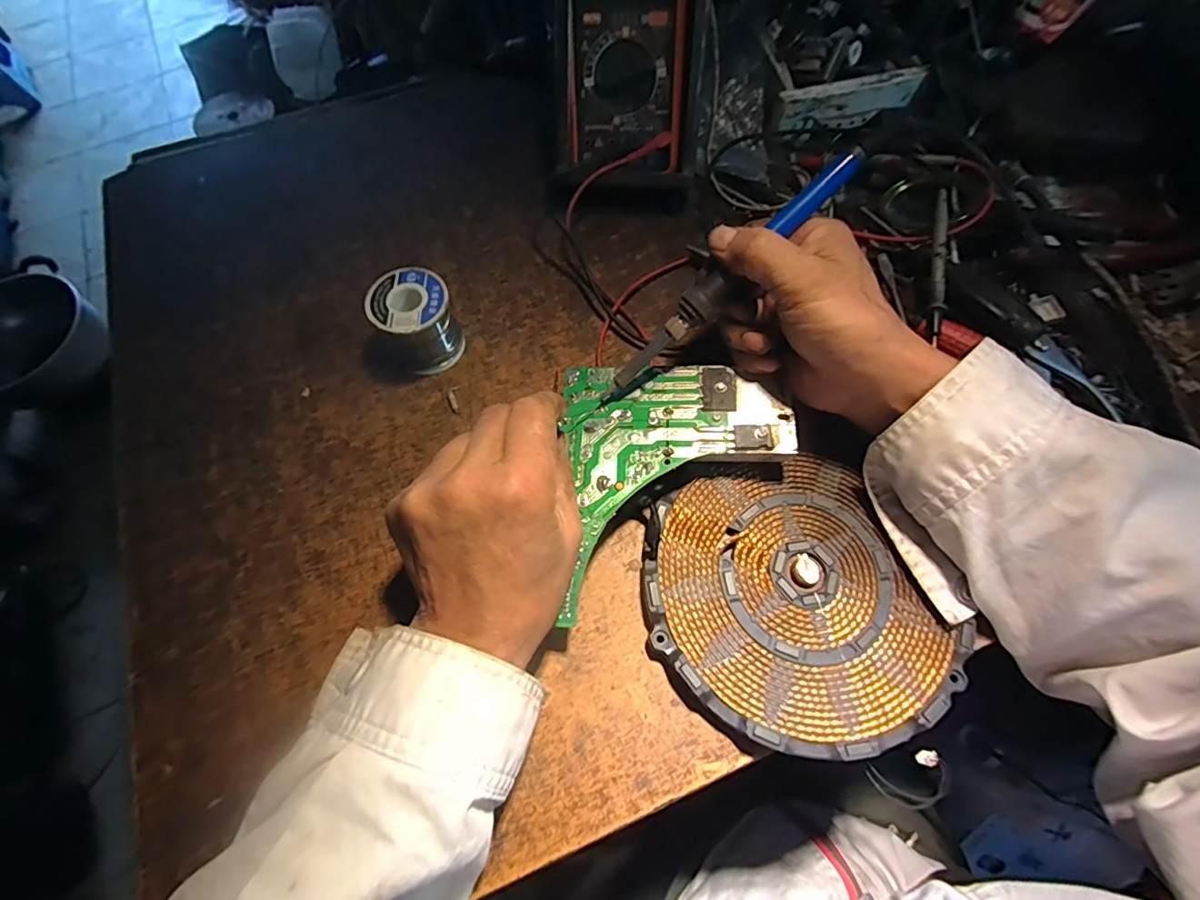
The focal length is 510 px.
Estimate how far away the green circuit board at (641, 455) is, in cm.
30.0
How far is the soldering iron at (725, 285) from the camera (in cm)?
29.6
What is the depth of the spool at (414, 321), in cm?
35.2
